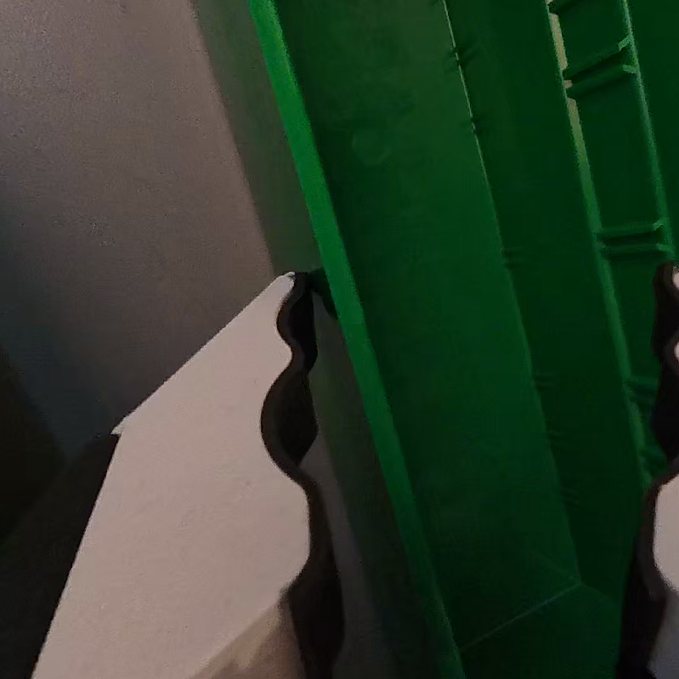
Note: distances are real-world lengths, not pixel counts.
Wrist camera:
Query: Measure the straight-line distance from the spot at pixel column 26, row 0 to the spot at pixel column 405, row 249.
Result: 11.9 cm
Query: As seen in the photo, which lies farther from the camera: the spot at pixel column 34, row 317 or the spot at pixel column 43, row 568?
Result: the spot at pixel column 34, row 317
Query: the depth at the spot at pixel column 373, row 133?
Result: 21.9 cm
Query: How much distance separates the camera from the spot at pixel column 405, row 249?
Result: 22.5 cm
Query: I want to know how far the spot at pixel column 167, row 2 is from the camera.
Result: 20.8 cm
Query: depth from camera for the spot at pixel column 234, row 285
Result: 21.7 cm
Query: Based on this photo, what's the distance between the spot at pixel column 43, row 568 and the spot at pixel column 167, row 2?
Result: 17.6 cm
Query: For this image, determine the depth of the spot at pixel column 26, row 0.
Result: 20.0 cm
